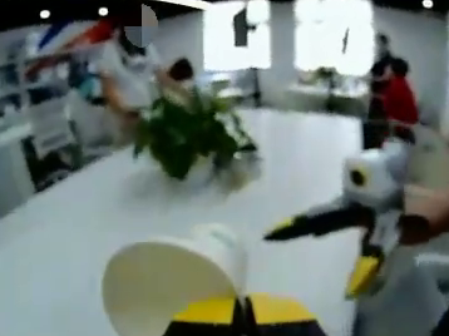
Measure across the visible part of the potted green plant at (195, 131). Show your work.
Actual size: about 36.9 cm
Edges: (135, 147), (239, 121)
Size in pixels = sqrt((239 - 135)^2 + (147 - 121)^2) = 107 px
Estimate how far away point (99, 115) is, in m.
2.46
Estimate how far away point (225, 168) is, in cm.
92.9
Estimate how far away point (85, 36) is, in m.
4.33
